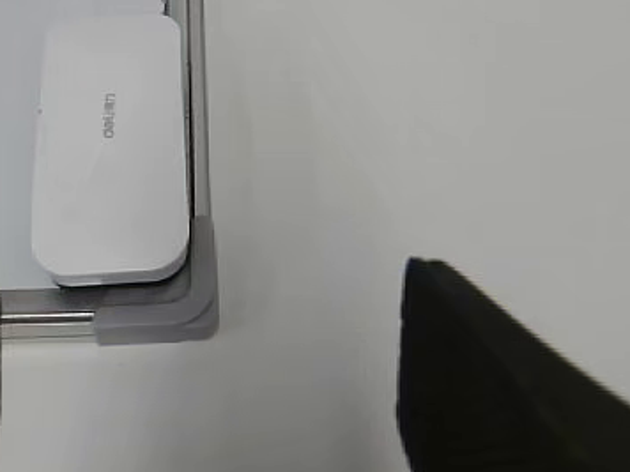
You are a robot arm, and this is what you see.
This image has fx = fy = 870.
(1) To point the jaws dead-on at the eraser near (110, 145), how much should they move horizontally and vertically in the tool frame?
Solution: 1.3 in to the left, 3.3 in down
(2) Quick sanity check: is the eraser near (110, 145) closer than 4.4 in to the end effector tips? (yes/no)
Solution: no
